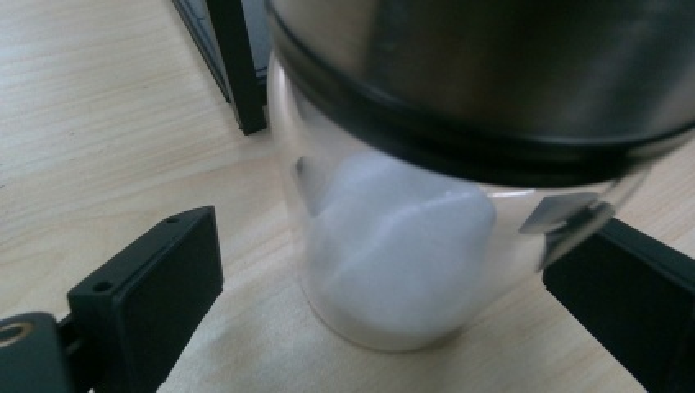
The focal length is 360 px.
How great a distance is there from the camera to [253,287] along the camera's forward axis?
0.265ft

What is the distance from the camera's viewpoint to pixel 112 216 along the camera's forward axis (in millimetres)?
86

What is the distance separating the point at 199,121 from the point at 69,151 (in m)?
0.034

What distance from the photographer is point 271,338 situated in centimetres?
7.6

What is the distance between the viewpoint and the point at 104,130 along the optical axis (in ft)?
0.324

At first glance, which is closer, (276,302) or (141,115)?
(276,302)

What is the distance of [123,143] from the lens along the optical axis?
0.318 feet

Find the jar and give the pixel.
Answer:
(402, 271)

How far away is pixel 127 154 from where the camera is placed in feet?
0.313

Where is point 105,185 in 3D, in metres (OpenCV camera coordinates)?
(-0.062, -0.003, 0.090)

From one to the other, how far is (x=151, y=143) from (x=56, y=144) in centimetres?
2.5

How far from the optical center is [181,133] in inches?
3.95

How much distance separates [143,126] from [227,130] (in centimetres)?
2.3

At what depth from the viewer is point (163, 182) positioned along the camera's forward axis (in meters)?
0.092

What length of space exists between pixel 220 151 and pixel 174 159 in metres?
0.012

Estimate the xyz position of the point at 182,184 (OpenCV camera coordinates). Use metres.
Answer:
(-0.043, -0.003, 0.092)
